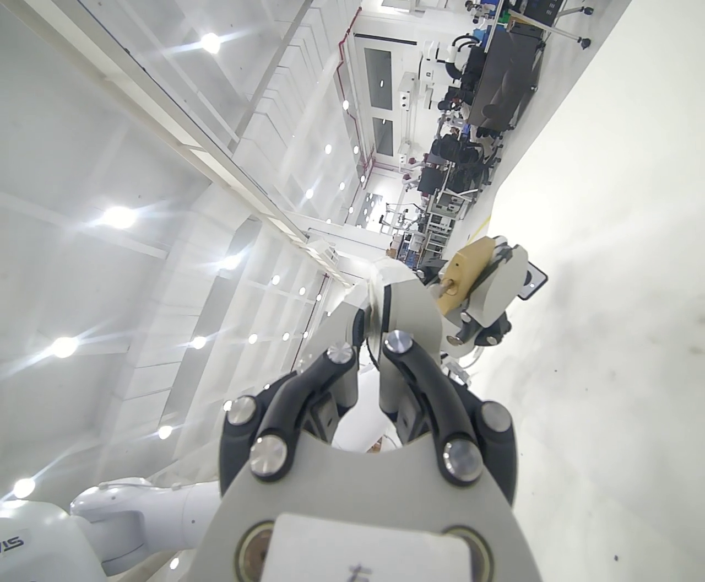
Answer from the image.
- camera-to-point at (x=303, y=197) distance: 5.26 meters
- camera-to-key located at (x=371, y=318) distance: 0.11 meters
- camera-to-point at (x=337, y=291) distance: 6.71 meters
